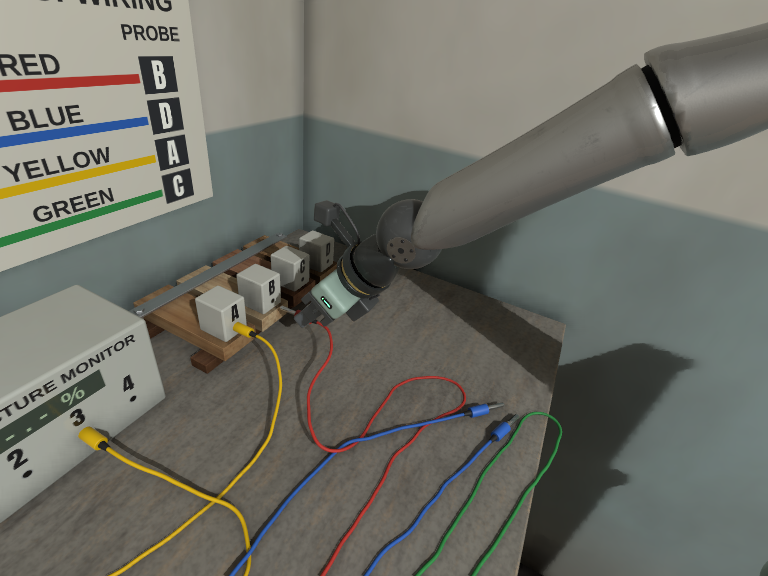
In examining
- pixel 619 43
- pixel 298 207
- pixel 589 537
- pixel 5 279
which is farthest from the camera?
pixel 589 537

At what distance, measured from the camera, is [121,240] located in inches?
22.43

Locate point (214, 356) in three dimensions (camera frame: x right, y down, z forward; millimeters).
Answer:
(-238, 96, 562)

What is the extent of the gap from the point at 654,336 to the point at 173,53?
88.3cm

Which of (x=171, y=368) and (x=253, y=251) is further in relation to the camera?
(x=253, y=251)

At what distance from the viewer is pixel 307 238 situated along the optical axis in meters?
0.713

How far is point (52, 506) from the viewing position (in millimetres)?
395

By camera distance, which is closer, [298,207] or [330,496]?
[330,496]

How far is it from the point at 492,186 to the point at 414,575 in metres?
0.370

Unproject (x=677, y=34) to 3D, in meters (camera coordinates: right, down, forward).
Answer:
(0.384, -0.332, 0.523)

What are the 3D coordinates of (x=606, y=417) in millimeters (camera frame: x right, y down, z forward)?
(463, 269, 831)

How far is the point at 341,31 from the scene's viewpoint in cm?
71.8

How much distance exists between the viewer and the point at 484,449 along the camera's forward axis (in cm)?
49.9

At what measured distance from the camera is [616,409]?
812mm

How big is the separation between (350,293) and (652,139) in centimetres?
33.1

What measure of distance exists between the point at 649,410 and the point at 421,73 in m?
0.765

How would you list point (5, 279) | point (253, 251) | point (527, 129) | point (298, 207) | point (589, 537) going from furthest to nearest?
1. point (589, 537)
2. point (298, 207)
3. point (253, 251)
4. point (527, 129)
5. point (5, 279)

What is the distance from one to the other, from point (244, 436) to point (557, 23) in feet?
2.309

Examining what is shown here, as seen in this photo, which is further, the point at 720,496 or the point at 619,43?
the point at 720,496

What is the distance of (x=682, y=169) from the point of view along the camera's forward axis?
58.5 centimetres

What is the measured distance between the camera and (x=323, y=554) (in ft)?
1.271

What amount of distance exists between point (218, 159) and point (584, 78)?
588mm

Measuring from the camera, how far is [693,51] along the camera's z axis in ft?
0.879
